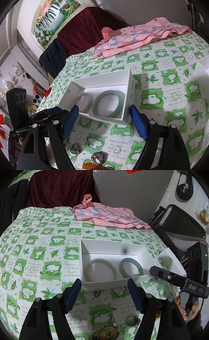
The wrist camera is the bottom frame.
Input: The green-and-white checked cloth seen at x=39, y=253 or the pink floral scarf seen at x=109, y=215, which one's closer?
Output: The green-and-white checked cloth.
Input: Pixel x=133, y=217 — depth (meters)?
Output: Approx. 0.599 m.
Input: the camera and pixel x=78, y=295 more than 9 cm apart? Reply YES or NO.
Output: YES.
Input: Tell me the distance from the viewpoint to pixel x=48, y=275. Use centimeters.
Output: Approx. 12.7 cm.
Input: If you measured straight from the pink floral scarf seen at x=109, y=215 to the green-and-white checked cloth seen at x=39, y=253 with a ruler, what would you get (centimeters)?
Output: Approx. 36.6 cm.
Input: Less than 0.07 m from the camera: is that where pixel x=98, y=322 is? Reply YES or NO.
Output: NO.
